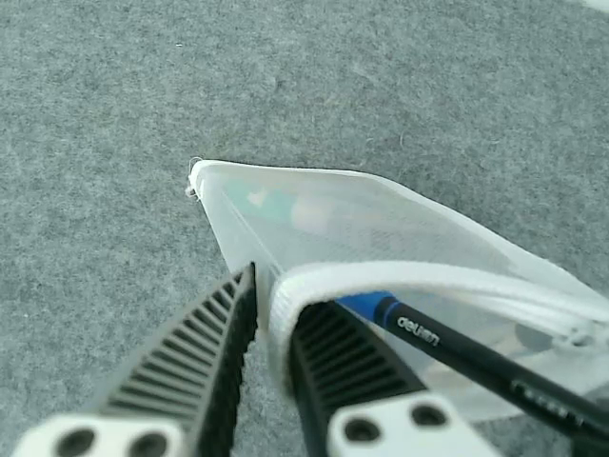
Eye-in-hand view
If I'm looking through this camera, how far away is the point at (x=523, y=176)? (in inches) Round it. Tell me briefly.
The point at (x=523, y=176) sits 14 in from the camera.
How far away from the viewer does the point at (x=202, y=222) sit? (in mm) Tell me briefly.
Measured from the camera, the point at (x=202, y=222) is 314 mm away.
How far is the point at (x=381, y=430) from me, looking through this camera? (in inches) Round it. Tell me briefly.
The range from the camera to the point at (x=381, y=430) is 3 in.
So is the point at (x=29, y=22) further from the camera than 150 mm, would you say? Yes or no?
Yes.
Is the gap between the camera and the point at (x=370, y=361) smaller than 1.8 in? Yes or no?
No.
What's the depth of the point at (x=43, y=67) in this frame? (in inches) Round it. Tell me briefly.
The distance from the camera to the point at (x=43, y=67) is 13 in.
